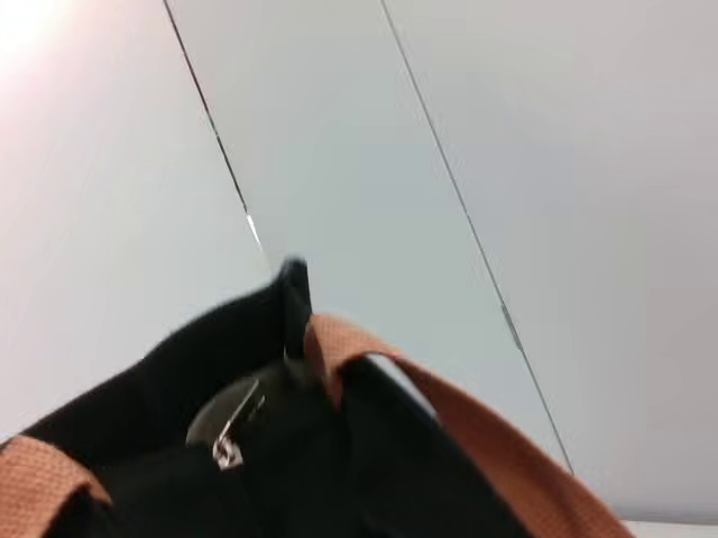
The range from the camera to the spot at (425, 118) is 65.9 centimetres.
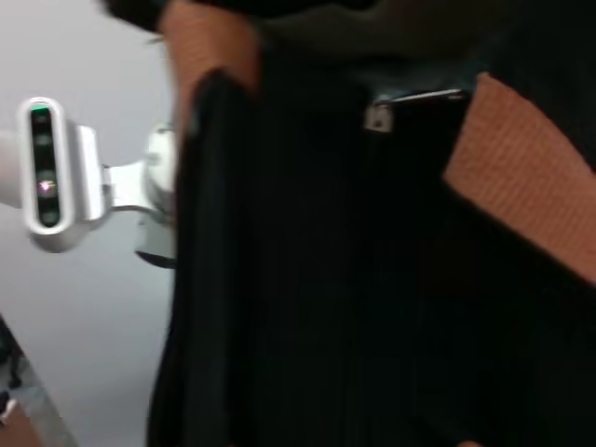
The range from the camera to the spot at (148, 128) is 76.8 centimetres.
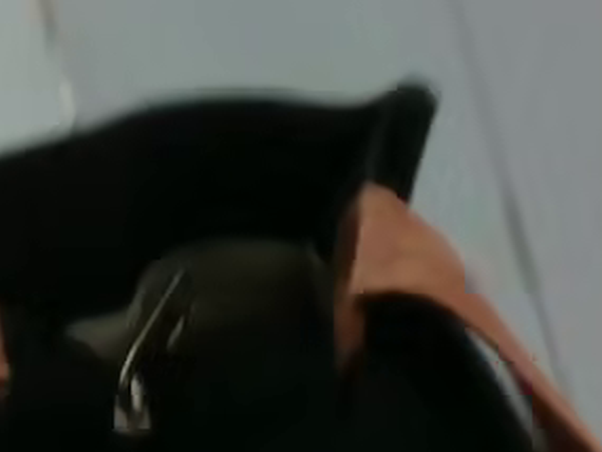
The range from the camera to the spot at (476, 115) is 64.1 centimetres.
